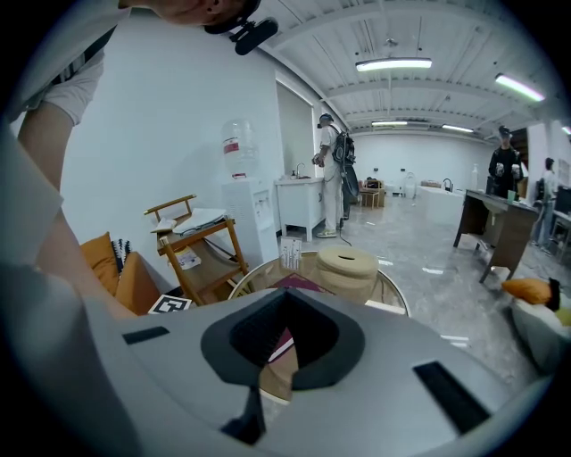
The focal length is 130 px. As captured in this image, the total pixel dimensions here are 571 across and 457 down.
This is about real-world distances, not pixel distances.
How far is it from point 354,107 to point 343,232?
14.902 ft

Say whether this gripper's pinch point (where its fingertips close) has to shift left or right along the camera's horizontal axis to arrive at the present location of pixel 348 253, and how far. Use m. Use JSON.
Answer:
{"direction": "right", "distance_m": 0.241}

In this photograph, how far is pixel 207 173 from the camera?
1089mm

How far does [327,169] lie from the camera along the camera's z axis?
1.770m

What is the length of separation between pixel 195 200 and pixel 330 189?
64.71 inches

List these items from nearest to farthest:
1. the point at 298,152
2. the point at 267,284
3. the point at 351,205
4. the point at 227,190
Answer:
the point at 267,284, the point at 227,190, the point at 298,152, the point at 351,205

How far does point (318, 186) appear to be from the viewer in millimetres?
1830

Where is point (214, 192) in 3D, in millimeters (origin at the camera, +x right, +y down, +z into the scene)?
(-703, -297, 1176)

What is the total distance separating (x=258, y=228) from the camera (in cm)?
103.9

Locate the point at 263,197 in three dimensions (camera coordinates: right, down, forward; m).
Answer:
(-0.204, -0.215, 1.100)

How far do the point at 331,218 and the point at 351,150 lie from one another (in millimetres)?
1050

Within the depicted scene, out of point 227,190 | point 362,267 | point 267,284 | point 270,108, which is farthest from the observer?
point 270,108

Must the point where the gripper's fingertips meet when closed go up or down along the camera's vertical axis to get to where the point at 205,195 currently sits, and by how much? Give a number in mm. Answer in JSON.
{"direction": "up", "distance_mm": 305}

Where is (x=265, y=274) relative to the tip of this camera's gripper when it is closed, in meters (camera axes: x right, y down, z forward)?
(-0.097, 0.182, 0.485)

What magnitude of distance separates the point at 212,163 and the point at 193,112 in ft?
1.719

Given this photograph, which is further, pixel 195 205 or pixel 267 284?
pixel 195 205

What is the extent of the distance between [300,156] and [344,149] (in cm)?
123.0

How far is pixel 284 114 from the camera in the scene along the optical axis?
2095 mm

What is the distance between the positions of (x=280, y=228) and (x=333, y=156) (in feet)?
4.353

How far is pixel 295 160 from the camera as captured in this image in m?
2.522

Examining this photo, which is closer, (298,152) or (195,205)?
(195,205)

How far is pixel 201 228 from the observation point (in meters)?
0.503

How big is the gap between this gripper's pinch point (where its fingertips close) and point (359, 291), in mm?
449

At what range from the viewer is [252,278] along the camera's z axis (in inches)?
21.67

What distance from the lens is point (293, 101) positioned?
91.41 inches

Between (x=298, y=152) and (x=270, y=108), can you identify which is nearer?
(x=270, y=108)

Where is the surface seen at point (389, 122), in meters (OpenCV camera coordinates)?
(3.855, -3.838, 3.663)
